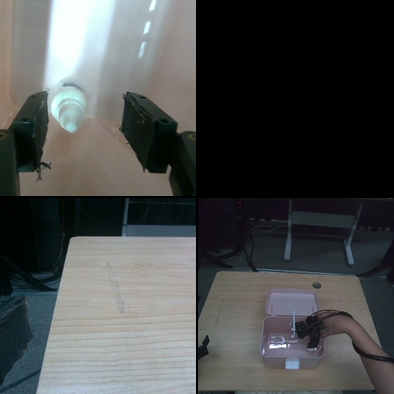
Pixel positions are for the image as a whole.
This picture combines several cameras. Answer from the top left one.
**Distance of the point at (x=168, y=61) from the lens in centimetres?**
19.7 centimeters.

**Tell me the distance from the viewpoint to the point at (x=12, y=95). Measure in centimetres.**
It's about 18.0 centimeters away.

**From the viewpoint of this shot, is the point at (x=100, y=59) under 40 centimeters away? True or false?**
True

**How far is the point at (x=95, y=48) from me, looking through this camera in centimetres?**
It's 18.0 centimeters away.

**Could you work out the distance between the point at (x=20, y=103) and the point at (x=95, y=48) in centimetres?**
About 10.0 centimeters.

**In this picture, how far from the camera is the point at (x=20, y=103) in centimetres?**
The depth is 18.4 centimeters.

**What is the direct line distance between the point at (x=118, y=73) and the point at (x=3, y=77) in centimetres?**
12.1 centimeters or so.

**Tell me the distance from the camera to the point at (x=118, y=73). Measure in centimetres.**
That's 19.3 centimeters.

